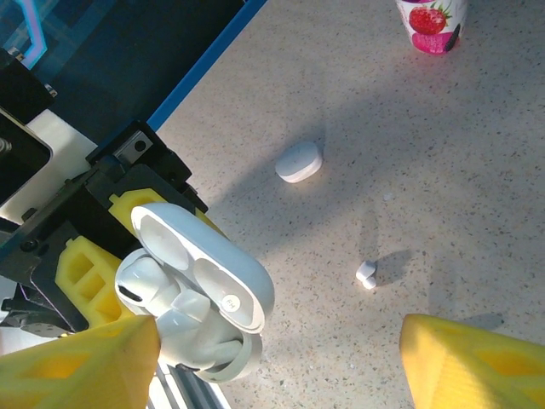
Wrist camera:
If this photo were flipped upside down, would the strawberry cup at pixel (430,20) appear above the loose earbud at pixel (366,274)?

No.

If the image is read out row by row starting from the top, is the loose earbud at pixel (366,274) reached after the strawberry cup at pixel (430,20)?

Yes.

